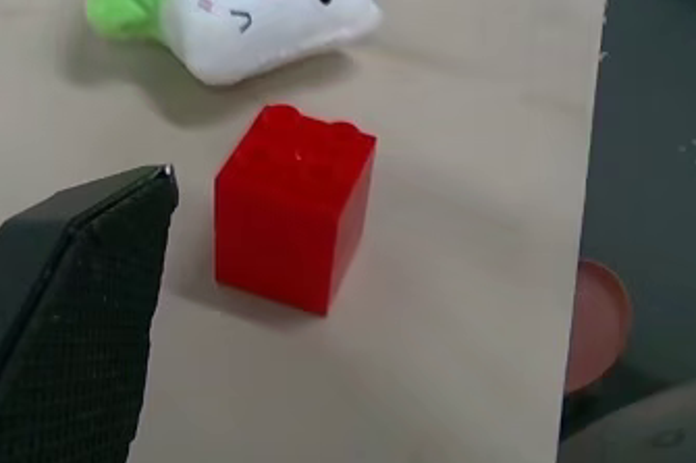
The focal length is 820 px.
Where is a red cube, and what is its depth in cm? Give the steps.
Location: (293, 210)
Endpoints: (259, 295), (316, 119)
Apparent size = sqrt((316 - 259)^2 + (295 - 119)^2) = 185 px
Actual size: about 4.7 cm
Depth = focal length * actual size / apparent size = 820 * 4.7 / 185 = 20.8 cm
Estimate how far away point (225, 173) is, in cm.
19.6
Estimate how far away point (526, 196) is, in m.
0.26
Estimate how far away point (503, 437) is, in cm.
19.1
